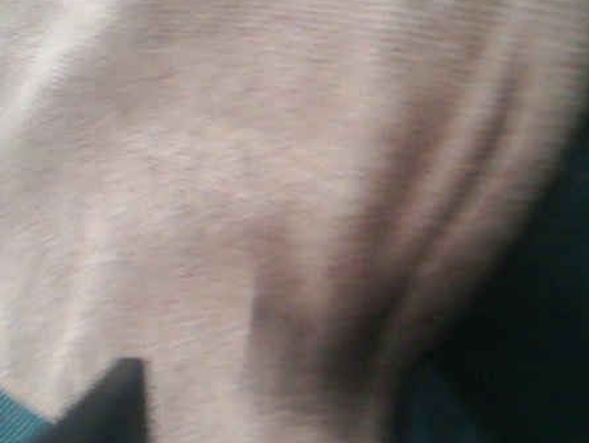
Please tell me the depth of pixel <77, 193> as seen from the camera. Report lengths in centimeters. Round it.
Around 15 cm

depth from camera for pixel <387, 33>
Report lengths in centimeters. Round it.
Around 10 cm

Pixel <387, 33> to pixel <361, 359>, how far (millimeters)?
Around 56 mm

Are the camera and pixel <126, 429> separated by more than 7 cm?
Yes

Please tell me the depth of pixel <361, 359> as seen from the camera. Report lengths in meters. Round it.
Around 0.12 m

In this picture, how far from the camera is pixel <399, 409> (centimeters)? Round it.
Around 12 cm

